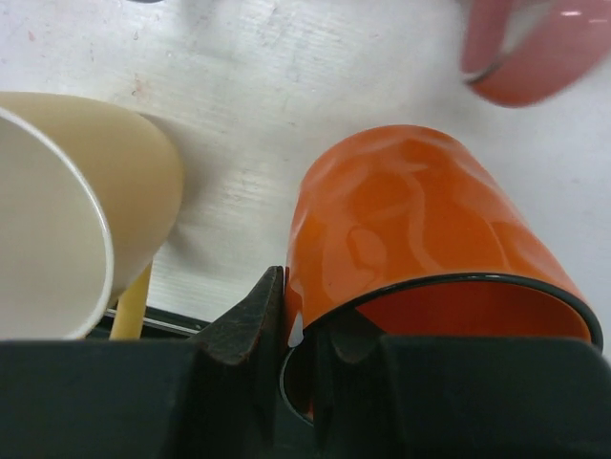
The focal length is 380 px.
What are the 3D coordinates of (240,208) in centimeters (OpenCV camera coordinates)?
(-3.5, -1.1, 20.7)

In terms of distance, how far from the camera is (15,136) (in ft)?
0.455

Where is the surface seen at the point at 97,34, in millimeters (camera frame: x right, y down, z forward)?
(-98, -92, 178)

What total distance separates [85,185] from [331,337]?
0.245 feet

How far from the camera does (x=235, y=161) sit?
198 millimetres

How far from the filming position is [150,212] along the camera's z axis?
133mm

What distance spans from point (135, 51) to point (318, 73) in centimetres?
8.9

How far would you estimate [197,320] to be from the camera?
0.234 metres

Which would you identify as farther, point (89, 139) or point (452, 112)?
point (452, 112)

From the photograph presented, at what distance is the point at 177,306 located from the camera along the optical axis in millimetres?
230

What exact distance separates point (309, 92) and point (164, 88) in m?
0.072

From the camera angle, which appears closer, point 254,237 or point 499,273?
point 499,273

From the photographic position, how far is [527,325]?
125 millimetres

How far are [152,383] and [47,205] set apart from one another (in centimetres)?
17.9

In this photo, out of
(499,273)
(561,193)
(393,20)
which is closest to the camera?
(499,273)

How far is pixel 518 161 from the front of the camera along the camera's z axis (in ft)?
0.639

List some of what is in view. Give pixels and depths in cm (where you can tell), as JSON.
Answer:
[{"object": "orange mug", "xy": [401, 220]}, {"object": "table", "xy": [286, 86], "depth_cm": 18.4}, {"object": "cream mug", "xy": [124, 163], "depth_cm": 12.2}, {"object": "red mug", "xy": [535, 57], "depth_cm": 8.5}]

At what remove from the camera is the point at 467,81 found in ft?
0.359
